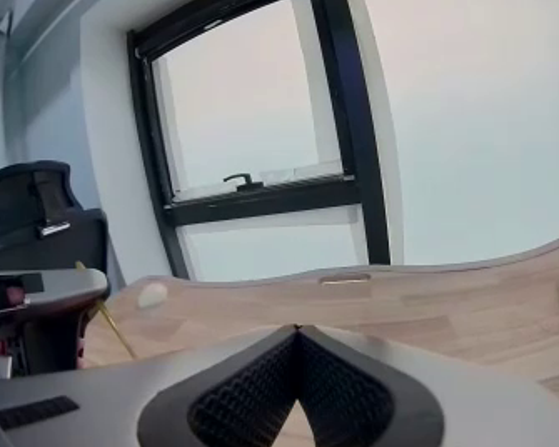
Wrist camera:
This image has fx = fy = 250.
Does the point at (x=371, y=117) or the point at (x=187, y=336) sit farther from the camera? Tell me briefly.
The point at (x=371, y=117) sits farther back.
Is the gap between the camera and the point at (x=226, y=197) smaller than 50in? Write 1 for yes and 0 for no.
1
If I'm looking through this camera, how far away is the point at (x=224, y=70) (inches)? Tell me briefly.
The point at (x=224, y=70) sits about 34.1in away.
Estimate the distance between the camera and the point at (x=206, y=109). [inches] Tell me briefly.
Somewhere near 37.0in.
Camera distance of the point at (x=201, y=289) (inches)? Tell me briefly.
I'd say 25.1in.
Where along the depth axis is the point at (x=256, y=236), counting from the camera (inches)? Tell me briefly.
It's 39.5in away.
